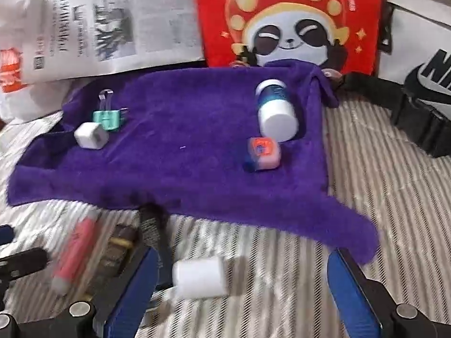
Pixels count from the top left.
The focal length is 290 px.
<question>I need to know which is nearer the camera, the pink pen at 79,245 or the purple towel at 177,151. Tell me briefly.</question>
<answer>Going with the pink pen.</answer>
<question>For the bottle at 278,123, is its width over 80 millimetres? Answer yes or no.</question>
<answer>No</answer>
<question>How far from the purple towel at 177,151 is the pink pen at 79,245? Tell me briefly.</question>
<answer>Around 140 millimetres.</answer>
<question>Estimate how far from the lens the bottle at 278,123 is. Tell me briefly.</question>
<answer>Around 281 millimetres.</answer>
